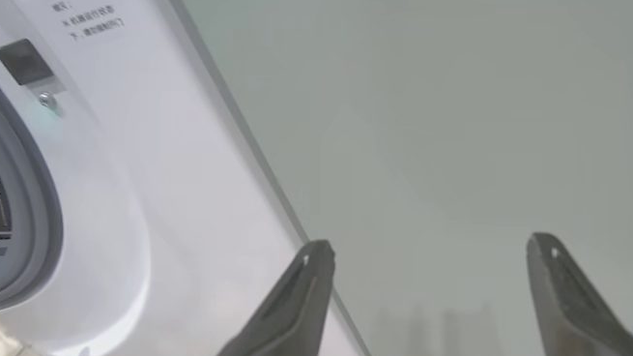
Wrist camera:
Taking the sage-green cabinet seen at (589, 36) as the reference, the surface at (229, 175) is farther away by 91mm.
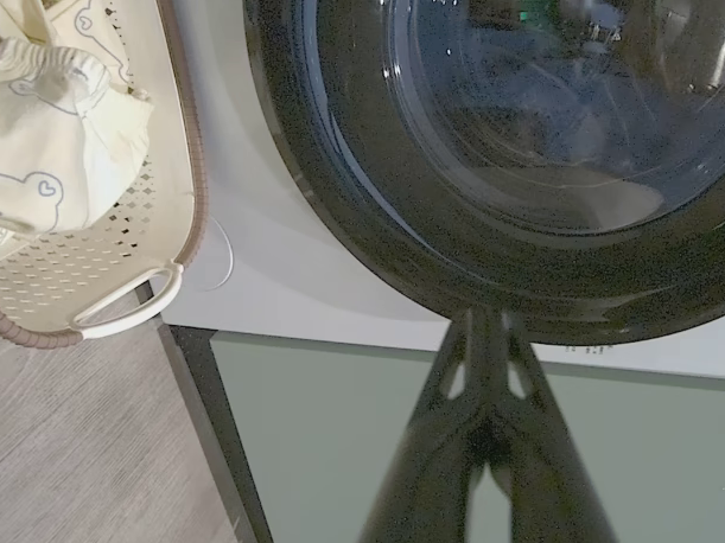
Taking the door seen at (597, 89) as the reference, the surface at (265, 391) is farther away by 288mm.
